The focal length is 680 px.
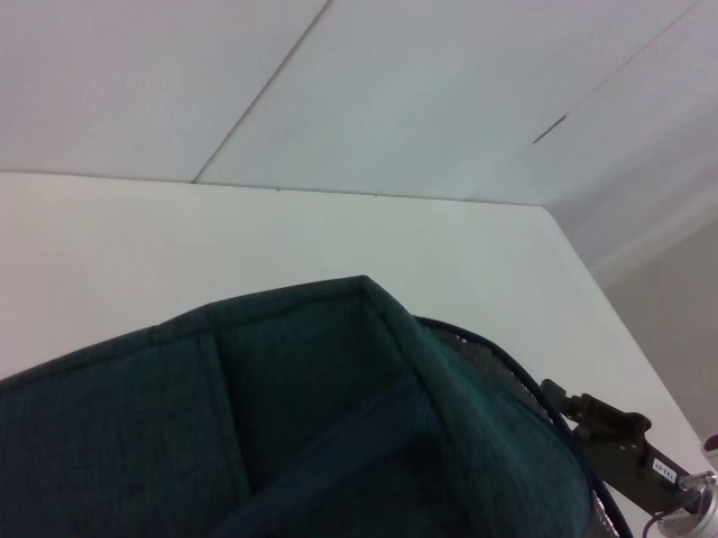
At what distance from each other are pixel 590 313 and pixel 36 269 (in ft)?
2.13

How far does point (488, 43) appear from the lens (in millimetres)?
507

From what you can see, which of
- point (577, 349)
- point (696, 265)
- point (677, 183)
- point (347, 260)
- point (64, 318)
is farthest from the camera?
point (696, 265)

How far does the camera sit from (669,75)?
0.71 metres

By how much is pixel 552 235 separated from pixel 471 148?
28.3 cm

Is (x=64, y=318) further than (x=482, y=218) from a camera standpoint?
No

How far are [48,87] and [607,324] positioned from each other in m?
0.69

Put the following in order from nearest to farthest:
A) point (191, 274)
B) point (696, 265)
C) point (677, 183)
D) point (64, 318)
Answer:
point (64, 318), point (191, 274), point (677, 183), point (696, 265)

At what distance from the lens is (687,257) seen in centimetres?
145.2

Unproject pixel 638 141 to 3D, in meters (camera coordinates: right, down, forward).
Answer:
(0.355, -0.162, 0.853)

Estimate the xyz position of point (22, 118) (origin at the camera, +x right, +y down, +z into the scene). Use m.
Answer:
(-0.178, -0.084, 0.375)

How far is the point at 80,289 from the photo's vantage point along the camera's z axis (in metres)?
0.40

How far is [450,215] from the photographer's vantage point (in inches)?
29.31

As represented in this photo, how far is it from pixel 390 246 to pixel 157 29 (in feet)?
1.06

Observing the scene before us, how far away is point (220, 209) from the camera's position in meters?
0.51

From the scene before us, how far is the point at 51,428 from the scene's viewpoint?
0.31 meters

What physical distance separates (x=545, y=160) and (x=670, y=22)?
0.21 meters

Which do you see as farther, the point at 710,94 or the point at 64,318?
the point at 710,94

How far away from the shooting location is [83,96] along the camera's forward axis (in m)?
0.38

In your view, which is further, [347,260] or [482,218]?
[482,218]

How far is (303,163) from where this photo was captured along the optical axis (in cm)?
54.7

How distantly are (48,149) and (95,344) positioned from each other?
134 millimetres

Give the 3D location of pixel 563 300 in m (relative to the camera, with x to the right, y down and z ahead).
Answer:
(0.249, 0.034, 0.806)
